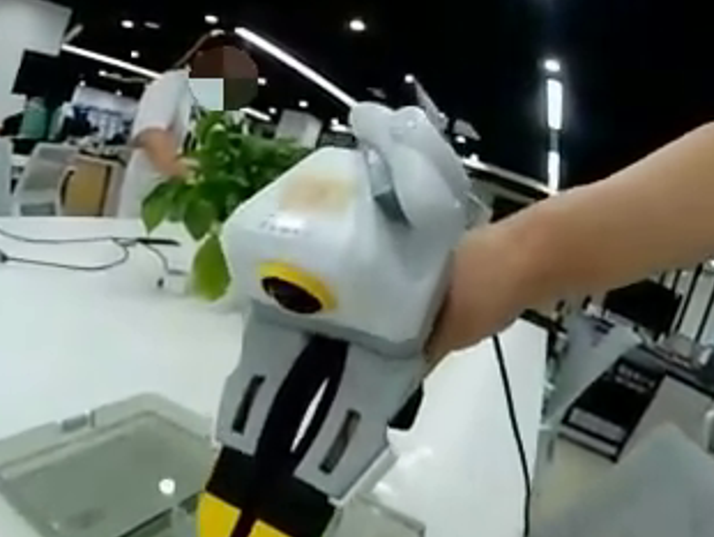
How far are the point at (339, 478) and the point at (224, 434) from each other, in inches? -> 2.1 inches
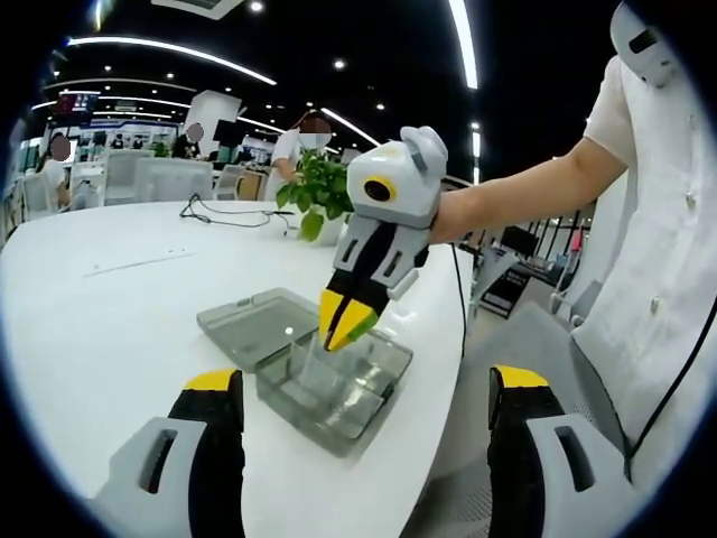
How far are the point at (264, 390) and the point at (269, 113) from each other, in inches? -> 247.0 inches
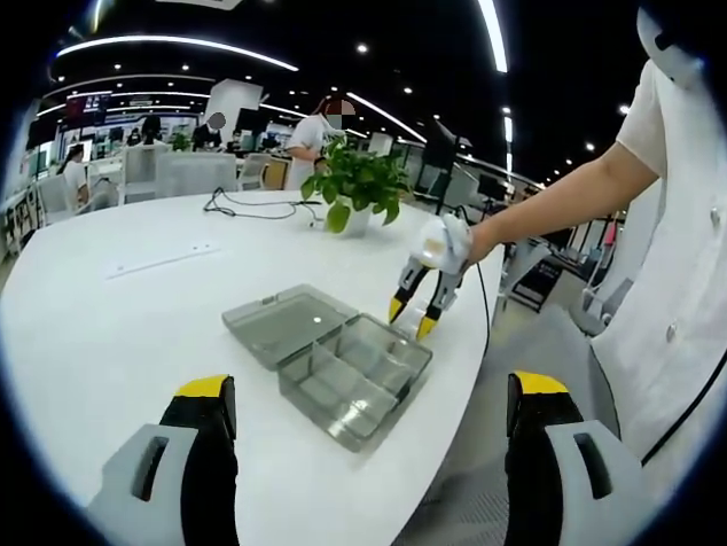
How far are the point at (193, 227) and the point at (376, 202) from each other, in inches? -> 22.1 inches
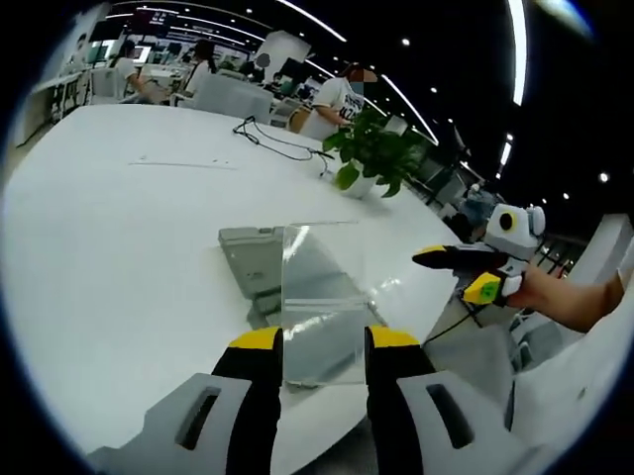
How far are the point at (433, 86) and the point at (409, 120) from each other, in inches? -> 55.2 inches
